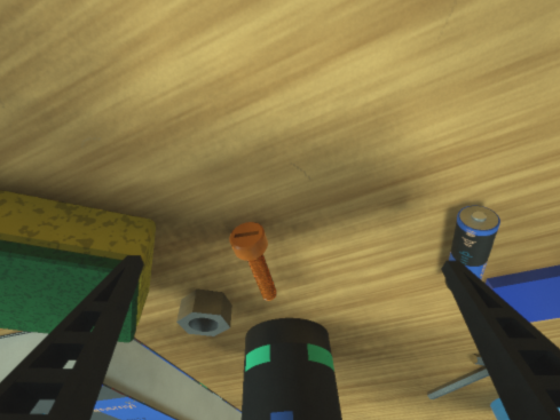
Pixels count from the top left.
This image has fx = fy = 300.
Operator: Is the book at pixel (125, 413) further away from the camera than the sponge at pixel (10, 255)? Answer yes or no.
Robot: yes
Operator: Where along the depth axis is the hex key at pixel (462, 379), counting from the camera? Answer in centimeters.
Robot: 27.3 cm
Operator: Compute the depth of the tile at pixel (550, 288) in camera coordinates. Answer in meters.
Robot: 0.167 m
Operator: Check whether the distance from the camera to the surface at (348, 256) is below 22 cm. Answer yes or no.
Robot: yes
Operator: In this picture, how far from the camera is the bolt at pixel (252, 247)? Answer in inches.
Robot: 4.8 in
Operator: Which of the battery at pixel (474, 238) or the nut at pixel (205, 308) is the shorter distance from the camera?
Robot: the battery
